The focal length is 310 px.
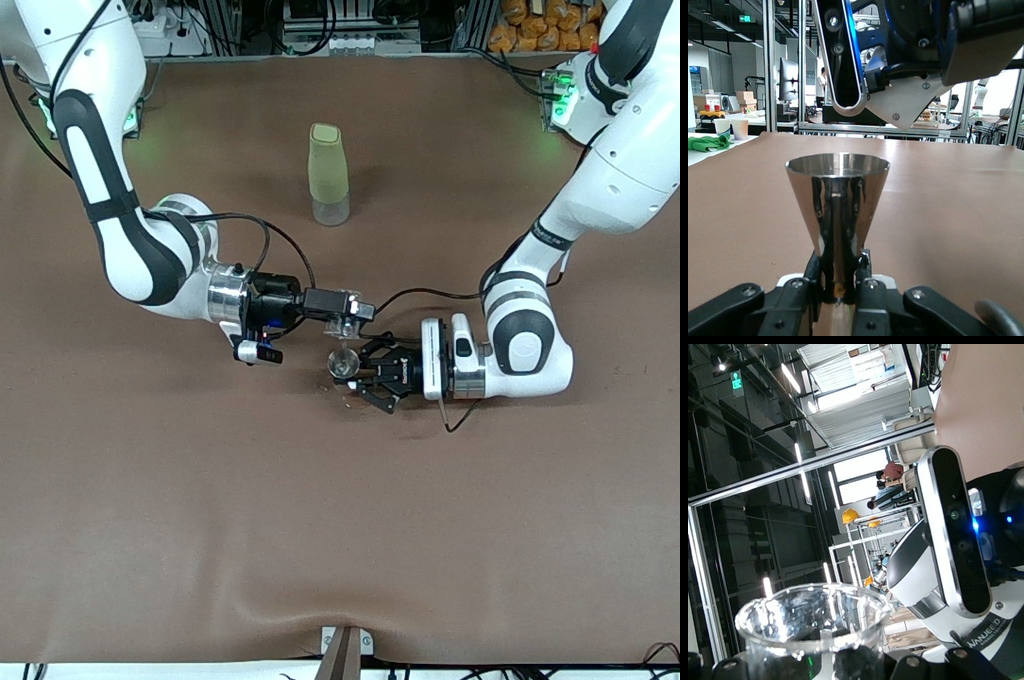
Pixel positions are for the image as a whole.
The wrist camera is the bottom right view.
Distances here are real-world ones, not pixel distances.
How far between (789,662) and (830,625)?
0.04m

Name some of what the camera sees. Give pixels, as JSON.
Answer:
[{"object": "glass cup", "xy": [818, 641]}]

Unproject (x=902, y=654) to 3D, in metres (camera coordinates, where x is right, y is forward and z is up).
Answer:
(0.018, 0.120, -0.056)

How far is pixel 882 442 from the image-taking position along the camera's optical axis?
4.220ft

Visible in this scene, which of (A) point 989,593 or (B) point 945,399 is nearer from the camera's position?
(A) point 989,593

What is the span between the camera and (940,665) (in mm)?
108

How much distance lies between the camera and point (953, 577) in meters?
0.18

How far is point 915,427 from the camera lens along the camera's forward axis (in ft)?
4.14

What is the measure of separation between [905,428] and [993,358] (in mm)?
708

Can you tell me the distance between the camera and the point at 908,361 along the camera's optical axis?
118.5 centimetres

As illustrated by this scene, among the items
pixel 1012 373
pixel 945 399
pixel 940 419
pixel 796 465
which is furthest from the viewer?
pixel 796 465

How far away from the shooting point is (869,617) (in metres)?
0.12

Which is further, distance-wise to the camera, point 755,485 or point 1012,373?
point 755,485

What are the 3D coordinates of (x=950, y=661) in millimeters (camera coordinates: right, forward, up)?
(31, 101, -49)

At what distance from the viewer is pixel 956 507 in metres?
0.18

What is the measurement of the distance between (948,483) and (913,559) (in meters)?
0.12

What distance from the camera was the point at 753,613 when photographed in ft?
0.37

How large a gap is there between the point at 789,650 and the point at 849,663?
0.063 feet
